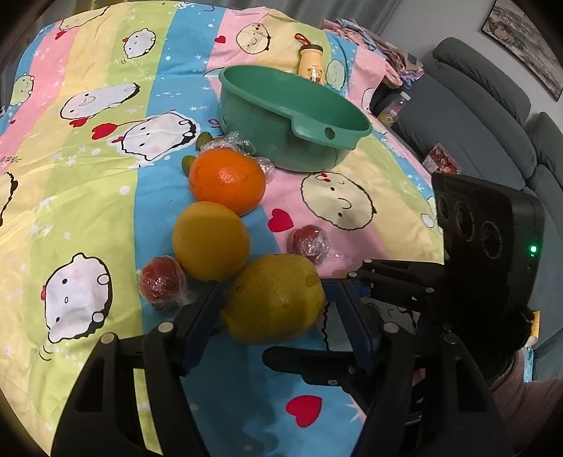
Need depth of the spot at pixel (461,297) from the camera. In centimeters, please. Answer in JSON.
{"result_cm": 9.5}
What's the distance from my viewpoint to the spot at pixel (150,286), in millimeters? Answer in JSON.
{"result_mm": 109}
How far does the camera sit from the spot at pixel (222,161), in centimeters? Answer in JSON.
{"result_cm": 15.2}
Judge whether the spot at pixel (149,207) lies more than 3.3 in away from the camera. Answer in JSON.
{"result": true}
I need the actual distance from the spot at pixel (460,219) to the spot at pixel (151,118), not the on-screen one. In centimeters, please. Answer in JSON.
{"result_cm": 34.9}
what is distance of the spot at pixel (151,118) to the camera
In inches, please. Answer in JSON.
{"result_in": 9.1}
